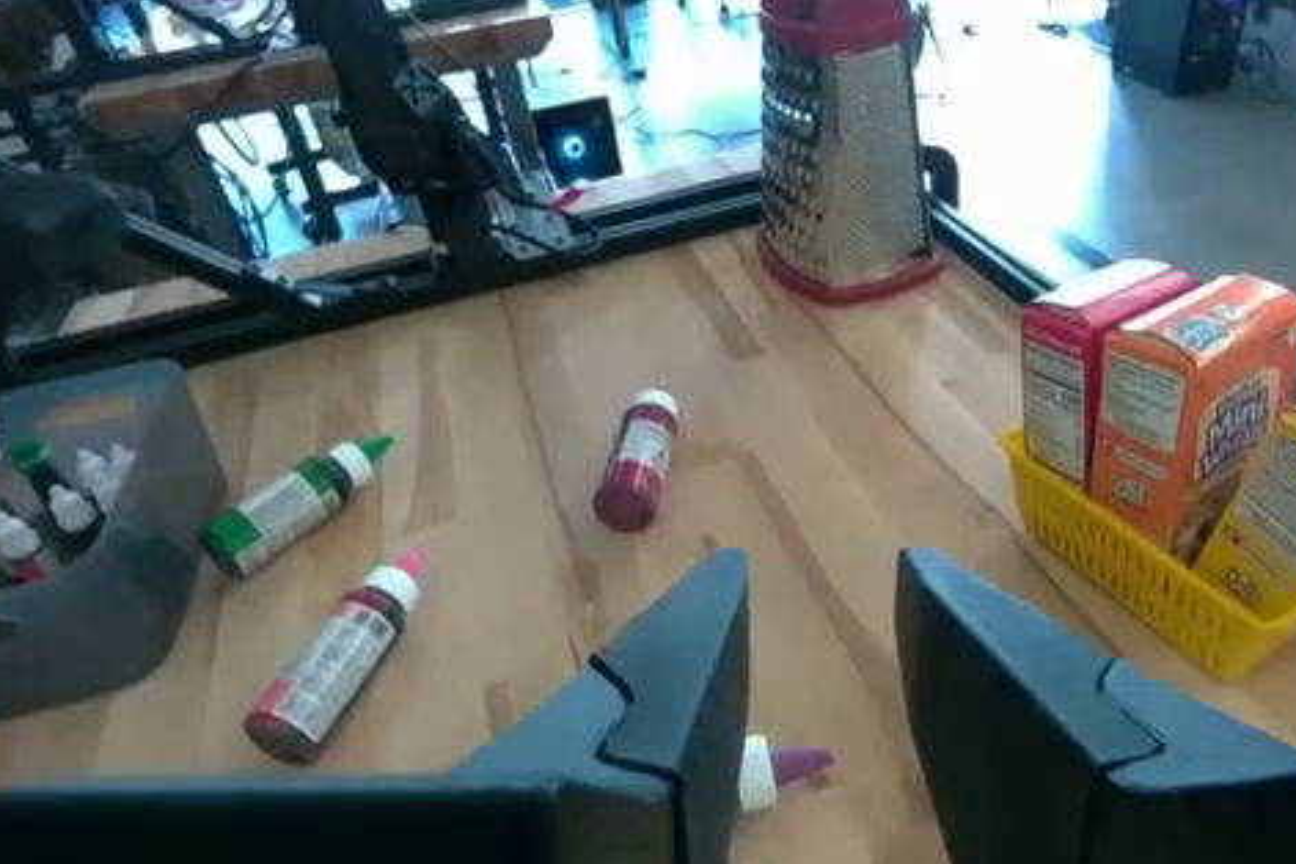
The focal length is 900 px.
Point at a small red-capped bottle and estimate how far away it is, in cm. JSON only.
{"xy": [298, 711], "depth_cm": 38.5}
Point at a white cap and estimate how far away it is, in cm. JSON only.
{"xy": [72, 507], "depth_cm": 50.3}
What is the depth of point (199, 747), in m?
0.412
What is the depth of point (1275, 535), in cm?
34.3
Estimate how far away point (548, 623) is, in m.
0.451
